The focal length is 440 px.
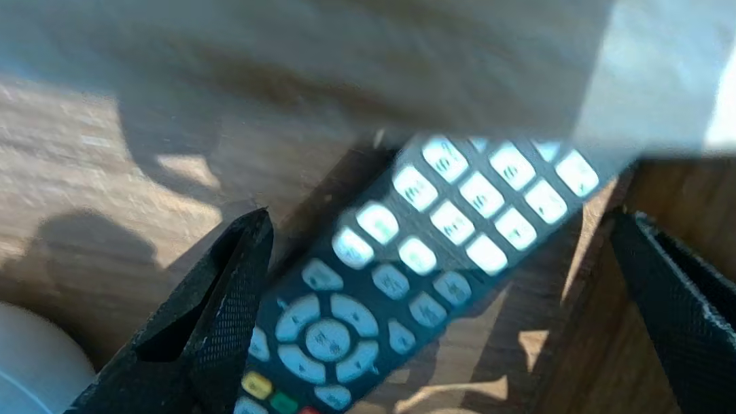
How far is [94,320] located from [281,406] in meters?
0.066

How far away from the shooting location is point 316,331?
12.4cm

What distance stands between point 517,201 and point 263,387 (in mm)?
92

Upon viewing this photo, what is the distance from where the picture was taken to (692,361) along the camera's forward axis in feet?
0.252

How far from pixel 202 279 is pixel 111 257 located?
6.6 cm

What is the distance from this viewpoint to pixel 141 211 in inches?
5.13

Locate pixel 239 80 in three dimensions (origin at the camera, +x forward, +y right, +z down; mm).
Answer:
(119, -34, -34)

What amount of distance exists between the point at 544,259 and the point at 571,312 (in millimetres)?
25

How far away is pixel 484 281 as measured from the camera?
118 mm

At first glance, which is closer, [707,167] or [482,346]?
[707,167]

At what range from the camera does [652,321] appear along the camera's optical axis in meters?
0.090

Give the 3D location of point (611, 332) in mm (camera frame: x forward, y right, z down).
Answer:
(128, 75, 38)

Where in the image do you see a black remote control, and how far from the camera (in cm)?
(386,273), 11.7 cm

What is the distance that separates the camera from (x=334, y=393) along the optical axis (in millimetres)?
132

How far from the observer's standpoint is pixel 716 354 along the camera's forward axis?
7.1 cm

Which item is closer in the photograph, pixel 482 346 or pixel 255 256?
pixel 255 256

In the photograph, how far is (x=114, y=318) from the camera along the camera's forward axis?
14.0 cm
